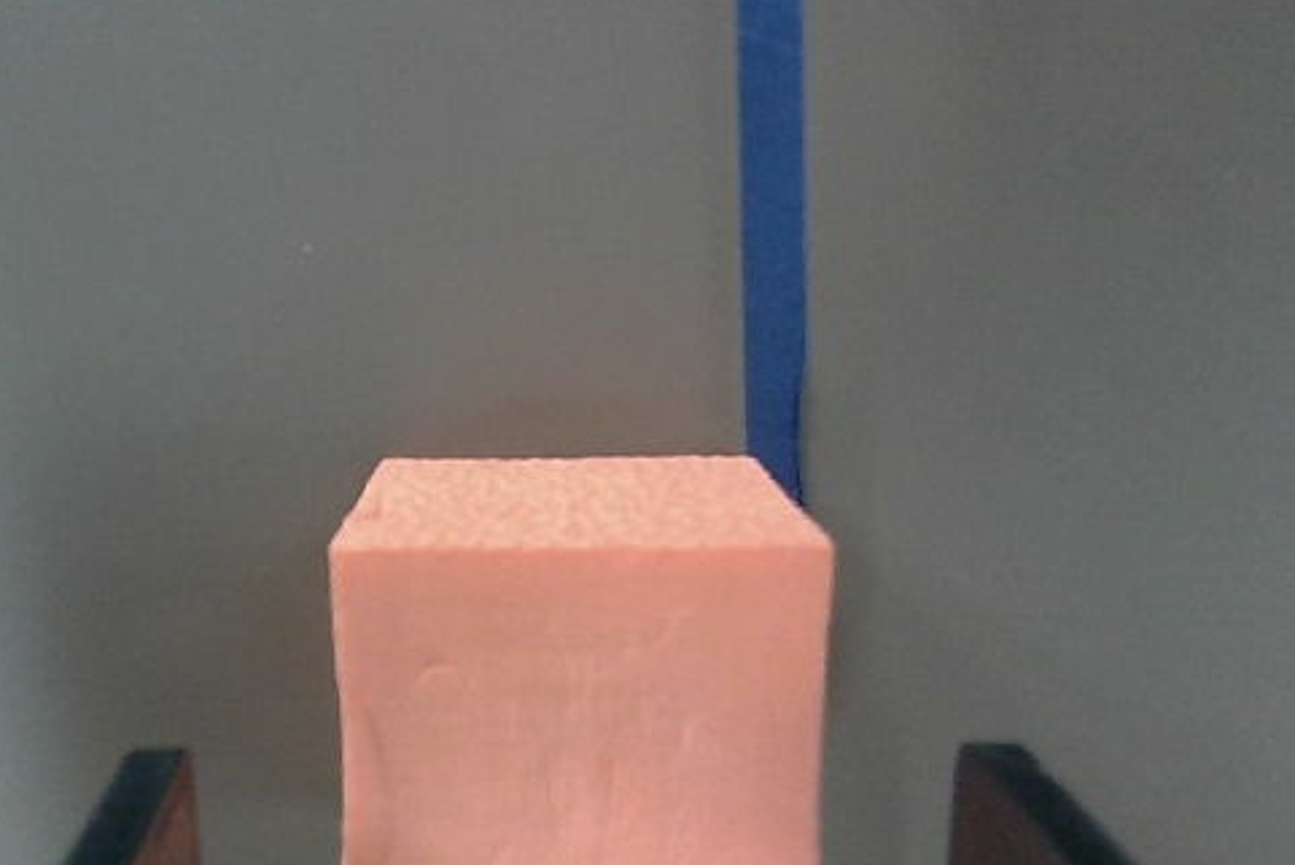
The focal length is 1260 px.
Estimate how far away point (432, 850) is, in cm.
14.9
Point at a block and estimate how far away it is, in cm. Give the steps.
Position in the image: (580, 642)
Endpoints: (342, 754), (818, 750)
Size in the image = sqrt((818 - 342)**2 + (754 - 750)**2) = 476 px
Physical size ~ 5.5 cm
Distance from the camera = focal length * physical size / size in the image = 1260 * 5.5 / 476 = 14.6 cm
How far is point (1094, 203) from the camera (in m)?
0.19
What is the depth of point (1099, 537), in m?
0.20
